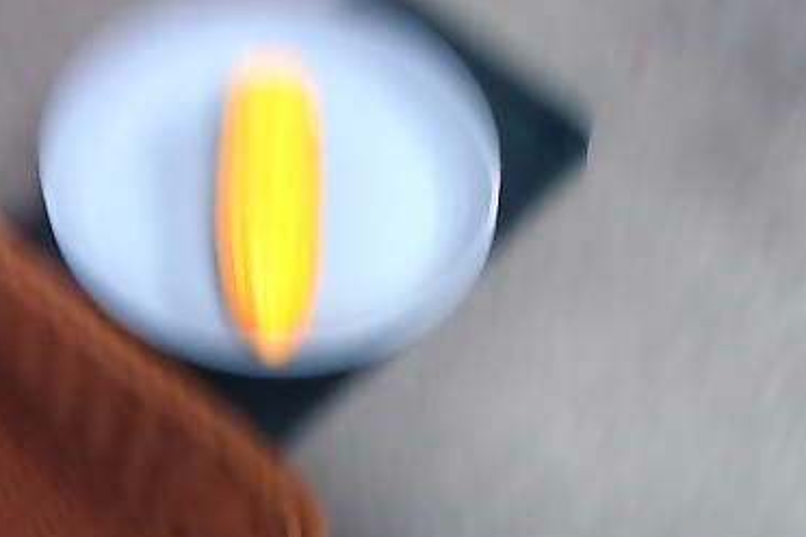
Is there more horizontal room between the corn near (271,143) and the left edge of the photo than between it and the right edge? No.
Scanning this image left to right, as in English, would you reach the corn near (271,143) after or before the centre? Before.
